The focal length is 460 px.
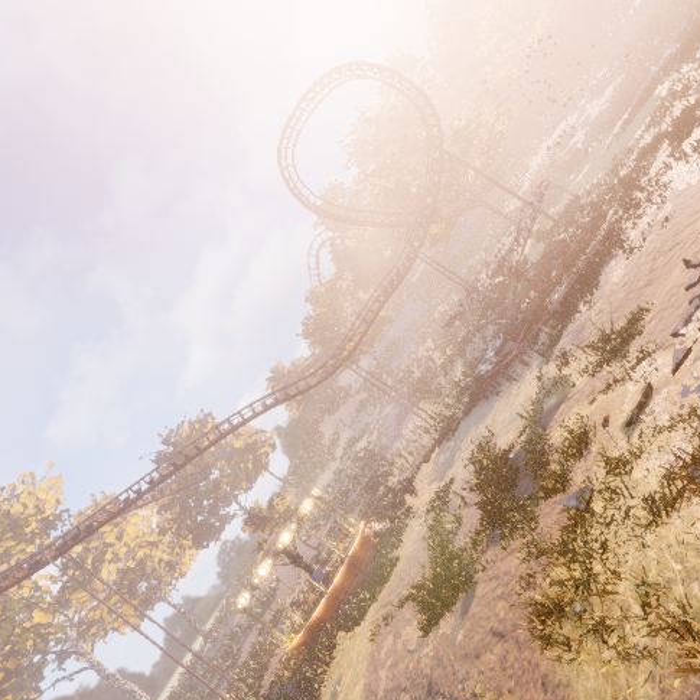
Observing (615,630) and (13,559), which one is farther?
(13,559)

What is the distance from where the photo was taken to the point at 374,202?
1925 inches

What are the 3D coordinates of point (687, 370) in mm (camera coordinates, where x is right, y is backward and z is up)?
(7175, -9330, -411)

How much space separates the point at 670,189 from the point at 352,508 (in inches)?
1373

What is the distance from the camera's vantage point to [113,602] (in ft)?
183

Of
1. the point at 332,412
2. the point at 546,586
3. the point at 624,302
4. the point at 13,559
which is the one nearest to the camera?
the point at 546,586

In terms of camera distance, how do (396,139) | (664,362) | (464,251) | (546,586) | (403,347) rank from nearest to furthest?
(546,586) → (664,362) → (396,139) → (403,347) → (464,251)

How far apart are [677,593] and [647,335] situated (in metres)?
8.28

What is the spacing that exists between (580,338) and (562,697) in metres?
11.8

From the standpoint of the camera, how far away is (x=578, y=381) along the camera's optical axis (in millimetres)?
14218

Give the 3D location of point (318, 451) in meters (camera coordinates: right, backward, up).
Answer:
(-4.49, -72.31, -15.19)

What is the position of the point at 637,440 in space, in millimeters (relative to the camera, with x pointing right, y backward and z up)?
(5980, -9297, -1861)

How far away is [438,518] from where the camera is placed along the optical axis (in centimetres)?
1945

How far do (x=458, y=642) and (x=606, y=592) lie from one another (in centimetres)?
584

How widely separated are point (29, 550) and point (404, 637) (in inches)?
2195

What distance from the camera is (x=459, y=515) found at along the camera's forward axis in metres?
16.6

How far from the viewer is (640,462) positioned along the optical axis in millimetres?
8529

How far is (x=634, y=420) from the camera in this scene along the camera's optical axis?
969 centimetres

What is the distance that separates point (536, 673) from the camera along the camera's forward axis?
8176 mm

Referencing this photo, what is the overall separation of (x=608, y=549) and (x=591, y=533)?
1239 millimetres

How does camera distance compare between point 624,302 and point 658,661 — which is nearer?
point 658,661

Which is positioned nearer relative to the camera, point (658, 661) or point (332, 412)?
point (658, 661)

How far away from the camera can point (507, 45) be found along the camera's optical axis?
2248 inches
